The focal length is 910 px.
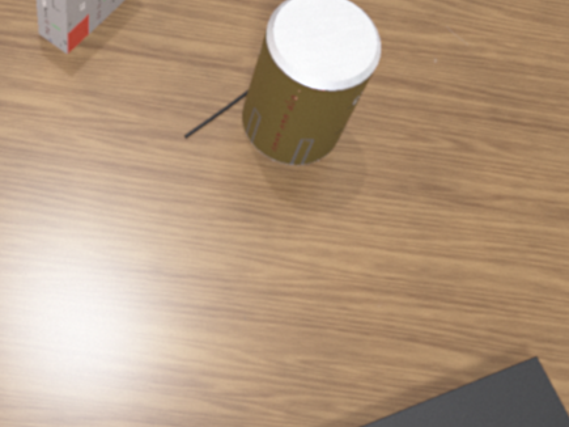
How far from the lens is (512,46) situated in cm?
74.6

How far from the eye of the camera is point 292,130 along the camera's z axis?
614 millimetres

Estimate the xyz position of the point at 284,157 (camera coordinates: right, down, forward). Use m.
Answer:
(0.000, -0.039, 0.648)

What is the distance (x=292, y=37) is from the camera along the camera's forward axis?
57.3cm

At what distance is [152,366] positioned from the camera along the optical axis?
1.905ft

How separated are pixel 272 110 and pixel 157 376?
0.189 metres

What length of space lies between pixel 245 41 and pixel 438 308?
247mm

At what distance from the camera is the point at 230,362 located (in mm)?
592

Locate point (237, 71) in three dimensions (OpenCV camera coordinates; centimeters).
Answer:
(-3.6, -10.7, 68.6)

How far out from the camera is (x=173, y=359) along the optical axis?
0.585 meters

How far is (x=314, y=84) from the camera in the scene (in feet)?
1.852

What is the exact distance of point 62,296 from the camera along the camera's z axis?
1.927ft
